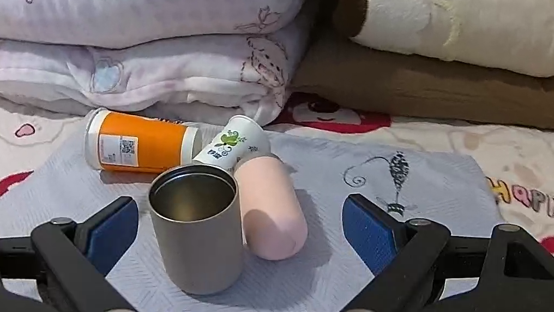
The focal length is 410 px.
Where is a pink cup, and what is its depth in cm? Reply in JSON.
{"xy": [275, 225], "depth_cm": 36.4}
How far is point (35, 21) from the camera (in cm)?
59.8
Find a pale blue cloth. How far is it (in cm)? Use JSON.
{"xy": [444, 188], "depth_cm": 45.6}
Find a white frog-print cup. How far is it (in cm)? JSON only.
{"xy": [241, 139], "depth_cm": 47.3}
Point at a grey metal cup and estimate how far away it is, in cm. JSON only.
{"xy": [193, 200], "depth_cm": 35.0}
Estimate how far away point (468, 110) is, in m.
0.589
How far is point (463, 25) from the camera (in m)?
0.530
